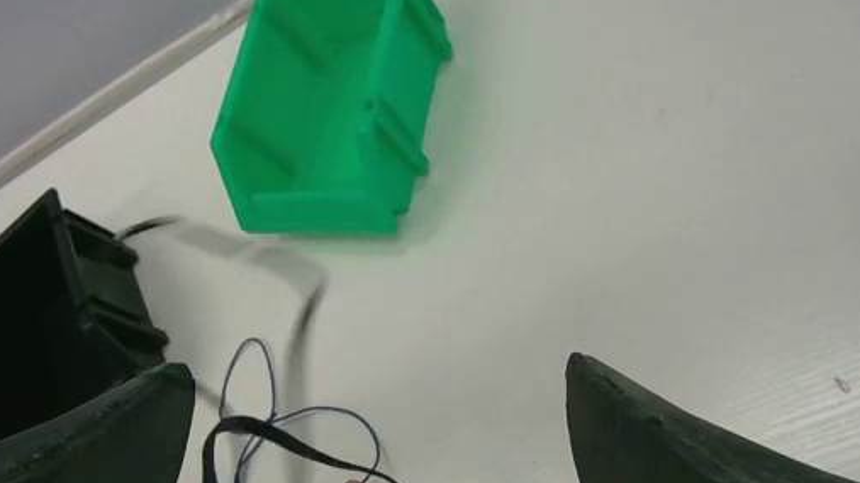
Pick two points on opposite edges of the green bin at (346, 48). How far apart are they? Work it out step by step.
True span ≈ 12.9 cm
Opposite edges: (237, 64), (430, 104)
Span in pixels = sqrt((430 - 237)^2 + (104 - 64)^2) = 197 px
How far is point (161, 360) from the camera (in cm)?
48.3
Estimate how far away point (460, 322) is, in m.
0.392
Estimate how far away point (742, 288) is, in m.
0.328
